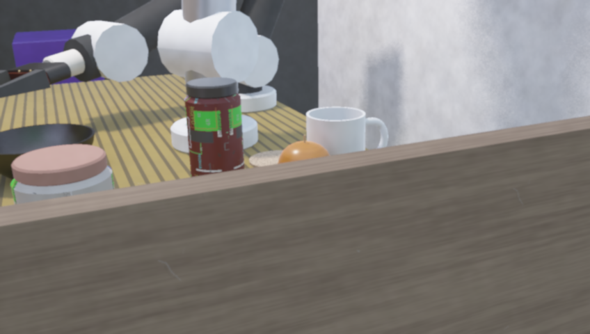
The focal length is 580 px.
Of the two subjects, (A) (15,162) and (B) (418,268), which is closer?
(B) (418,268)

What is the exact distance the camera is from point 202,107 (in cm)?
68.0

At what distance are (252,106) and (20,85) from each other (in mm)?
434

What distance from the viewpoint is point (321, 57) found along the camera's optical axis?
1775mm

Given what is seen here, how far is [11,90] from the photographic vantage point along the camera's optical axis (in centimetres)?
87.3

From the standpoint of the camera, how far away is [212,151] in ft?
2.285

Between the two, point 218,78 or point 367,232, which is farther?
point 218,78

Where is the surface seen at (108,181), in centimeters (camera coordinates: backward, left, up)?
(-54.1, 17.5, -1.4)

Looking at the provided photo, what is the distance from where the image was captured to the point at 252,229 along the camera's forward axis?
0.245 metres

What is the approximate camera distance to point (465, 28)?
114.8cm

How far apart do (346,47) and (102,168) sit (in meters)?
1.177

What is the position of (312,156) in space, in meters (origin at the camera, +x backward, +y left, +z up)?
(-0.711, -0.021, 0.013)

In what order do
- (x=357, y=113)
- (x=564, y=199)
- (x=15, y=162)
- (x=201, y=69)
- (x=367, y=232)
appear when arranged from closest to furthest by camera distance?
(x=367, y=232) < (x=564, y=199) < (x=15, y=162) < (x=357, y=113) < (x=201, y=69)

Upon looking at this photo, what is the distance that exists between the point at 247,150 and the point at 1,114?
1.995 ft

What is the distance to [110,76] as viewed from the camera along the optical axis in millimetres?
1030

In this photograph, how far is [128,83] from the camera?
150.8 cm

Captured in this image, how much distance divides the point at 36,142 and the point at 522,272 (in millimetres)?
775

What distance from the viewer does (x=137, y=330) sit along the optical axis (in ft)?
0.778

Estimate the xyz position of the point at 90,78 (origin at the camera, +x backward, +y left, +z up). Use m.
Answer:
(-1.024, 0.363, 0.156)

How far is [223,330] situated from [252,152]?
0.673 meters

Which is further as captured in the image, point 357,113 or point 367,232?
point 357,113

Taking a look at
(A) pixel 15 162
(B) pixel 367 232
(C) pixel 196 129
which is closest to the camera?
(B) pixel 367 232

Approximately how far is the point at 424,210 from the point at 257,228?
86 mm
